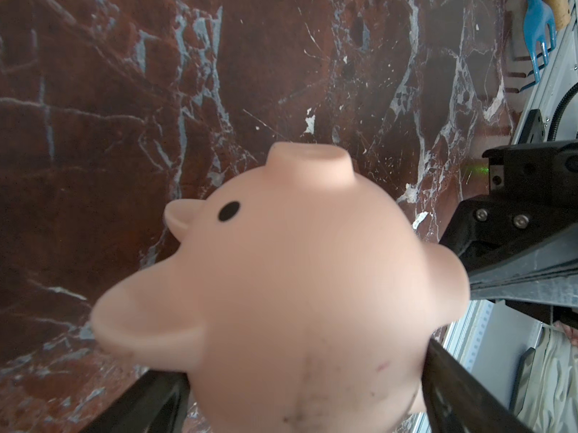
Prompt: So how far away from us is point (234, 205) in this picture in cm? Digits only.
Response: 7.7

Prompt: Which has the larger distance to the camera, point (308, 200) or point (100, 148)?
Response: point (100, 148)

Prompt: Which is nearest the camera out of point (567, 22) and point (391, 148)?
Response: point (391, 148)

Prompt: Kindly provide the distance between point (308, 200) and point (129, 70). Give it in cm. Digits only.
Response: 10.1

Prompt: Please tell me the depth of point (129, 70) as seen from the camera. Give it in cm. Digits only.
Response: 11.1

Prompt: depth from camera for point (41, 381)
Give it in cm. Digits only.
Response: 11.3

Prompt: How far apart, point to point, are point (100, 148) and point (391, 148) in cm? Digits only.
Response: 19.6

